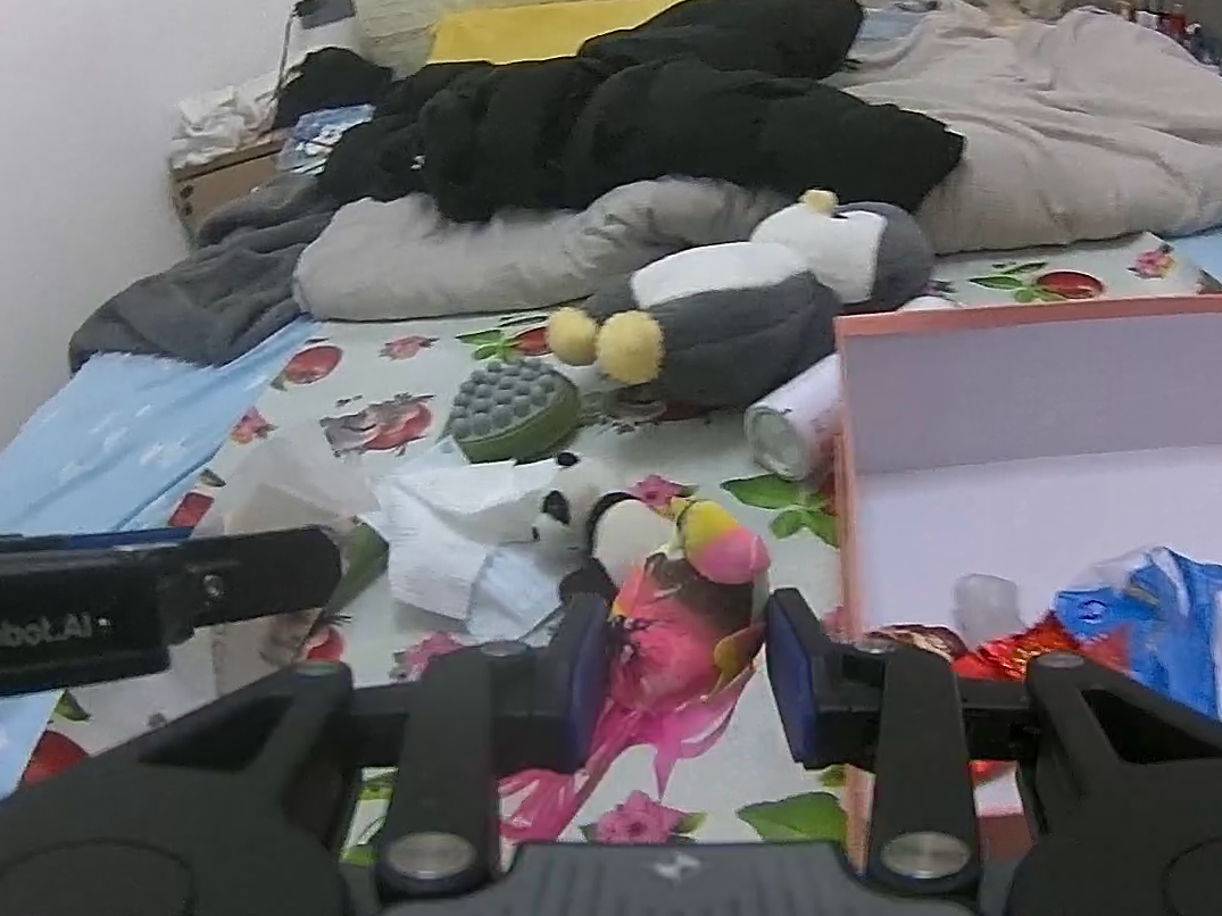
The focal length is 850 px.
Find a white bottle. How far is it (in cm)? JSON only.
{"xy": [795, 418], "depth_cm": 55.2}
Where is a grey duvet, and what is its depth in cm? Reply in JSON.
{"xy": [1097, 141], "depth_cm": 87.4}
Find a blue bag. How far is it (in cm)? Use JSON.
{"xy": [1164, 608], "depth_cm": 36.1}
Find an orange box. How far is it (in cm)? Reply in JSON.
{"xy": [1041, 316], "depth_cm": 49.7}
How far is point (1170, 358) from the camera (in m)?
0.495
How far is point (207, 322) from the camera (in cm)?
89.4
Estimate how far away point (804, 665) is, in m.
0.108
